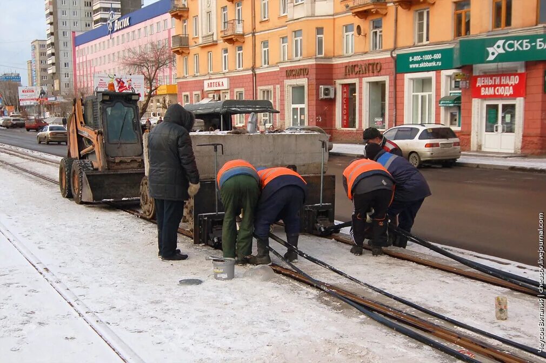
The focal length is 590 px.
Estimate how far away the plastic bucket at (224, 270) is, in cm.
637.9
